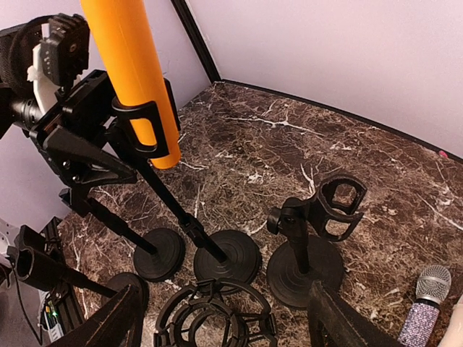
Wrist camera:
Horizontal side of the purple mic where the fingertips appear: left
The correct sideways move for the gripper to avoid the orange microphone is to the right.
the depth move for the orange microphone to reach the purple mic, relative to the camera, is farther
Gripper direction (vertical, image) to get closer to the purple mic: down.
The vertical direction in the picture that takes the purple mic to the orange microphone is up.
